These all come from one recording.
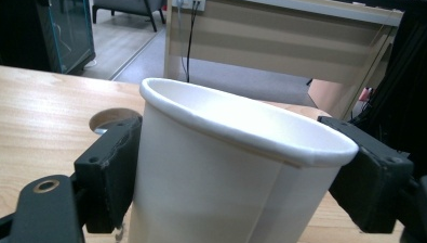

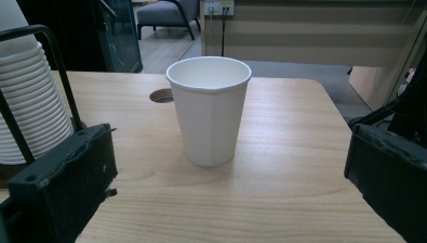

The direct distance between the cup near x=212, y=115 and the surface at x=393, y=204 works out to fourteen centimetres.
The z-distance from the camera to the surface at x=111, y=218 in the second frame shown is nineteen centimetres.
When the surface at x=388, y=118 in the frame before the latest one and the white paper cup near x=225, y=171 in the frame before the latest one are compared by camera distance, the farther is the surface at x=388, y=118 in the frame before the latest one.
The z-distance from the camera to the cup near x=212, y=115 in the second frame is nineteen centimetres.
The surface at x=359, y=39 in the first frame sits one hundred twenty-eight centimetres from the camera.
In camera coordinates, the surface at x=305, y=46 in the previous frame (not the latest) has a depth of one hundred thirty-one centimetres.
